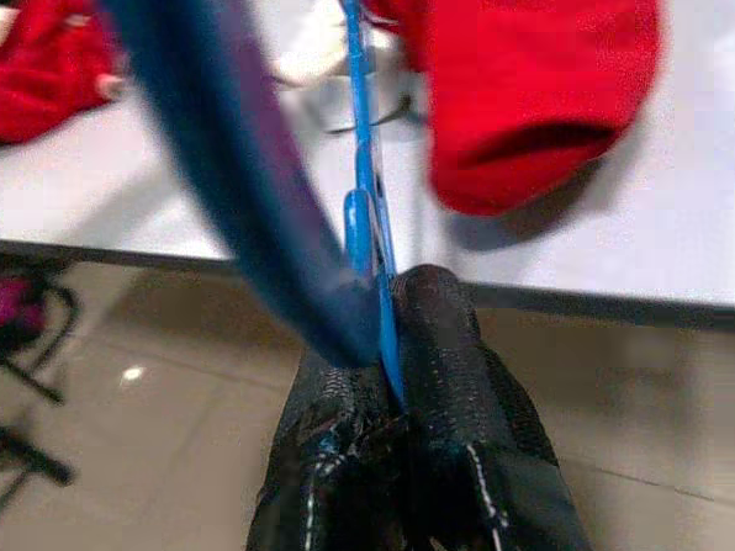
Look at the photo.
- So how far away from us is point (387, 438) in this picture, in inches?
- Its depth is about 2.4 in.
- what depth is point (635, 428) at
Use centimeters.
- 84.9 cm or so.
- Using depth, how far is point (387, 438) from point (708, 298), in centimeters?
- roughly 19.1 cm
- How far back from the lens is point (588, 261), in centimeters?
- Its depth is about 22.2 cm.
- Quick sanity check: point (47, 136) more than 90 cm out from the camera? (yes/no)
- no
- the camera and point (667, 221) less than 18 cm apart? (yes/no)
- no
